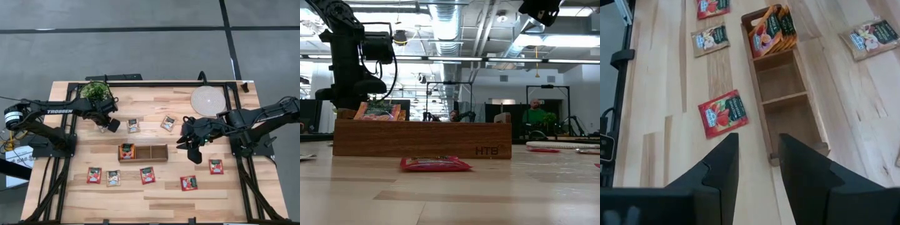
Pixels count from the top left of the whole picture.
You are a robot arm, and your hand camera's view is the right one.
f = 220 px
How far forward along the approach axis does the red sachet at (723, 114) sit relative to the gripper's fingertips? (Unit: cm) 25.0 cm
